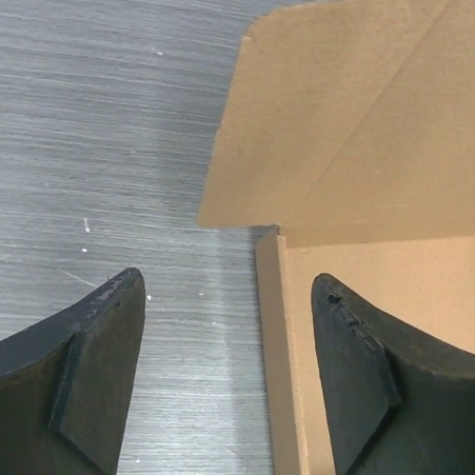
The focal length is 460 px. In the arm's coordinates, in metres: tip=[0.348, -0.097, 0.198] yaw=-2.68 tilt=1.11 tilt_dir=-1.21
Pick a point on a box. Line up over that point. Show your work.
Box: pixel (452, 117)
Spot straight below the gripper: (179, 307)
Gap right in the image ≈ 0.091 m
Gap up in the image ≈ 0.065 m
Image right, in the arm's axes = (cos(yaw), sin(yaw)) = (cos(-2.68), sin(-2.68)) = (-0.895, -0.445)
Image up, in the arm's axes = (-sin(yaw), cos(yaw)) = (0.445, -0.895)
Move = gap right · image right + gap up · image up = 0.091 · (-0.895, -0.445) + 0.065 · (0.445, -0.895) = (-0.053, -0.099) m
New position = tip + move = (0.348, -0.097) + (-0.053, -0.099) = (0.295, -0.196) m
Length of the move = √((-0.053)² + (-0.099)²) = 0.112 m
Lined up before the move (within 0.02 m)? 0.112 ≥ 0.02, so no
